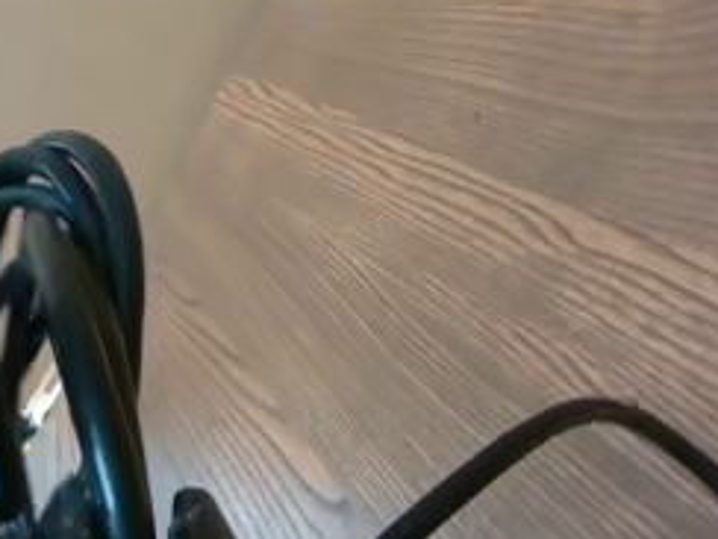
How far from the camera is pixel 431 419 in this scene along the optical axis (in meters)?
0.435

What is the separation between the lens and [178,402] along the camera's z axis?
0.650m

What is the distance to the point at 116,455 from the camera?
86 millimetres

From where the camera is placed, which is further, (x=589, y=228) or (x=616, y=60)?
(x=616, y=60)

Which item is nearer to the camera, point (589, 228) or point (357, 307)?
point (589, 228)

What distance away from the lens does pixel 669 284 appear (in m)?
0.363

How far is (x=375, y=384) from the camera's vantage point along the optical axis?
0.479 m

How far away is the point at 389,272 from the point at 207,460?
6.85 inches

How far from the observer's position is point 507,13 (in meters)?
0.515

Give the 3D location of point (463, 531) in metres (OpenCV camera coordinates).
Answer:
(0.037, 0.100, 0.395)

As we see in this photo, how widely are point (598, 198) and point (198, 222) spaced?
40.9cm

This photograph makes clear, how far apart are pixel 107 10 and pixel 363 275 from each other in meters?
0.419

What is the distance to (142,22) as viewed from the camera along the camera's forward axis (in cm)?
81.5

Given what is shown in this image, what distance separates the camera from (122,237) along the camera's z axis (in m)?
0.126

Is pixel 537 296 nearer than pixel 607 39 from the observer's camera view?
Yes

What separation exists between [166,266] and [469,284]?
38.4 centimetres

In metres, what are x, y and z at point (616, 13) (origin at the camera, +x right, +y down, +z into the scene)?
(0.111, -0.114, 0.445)
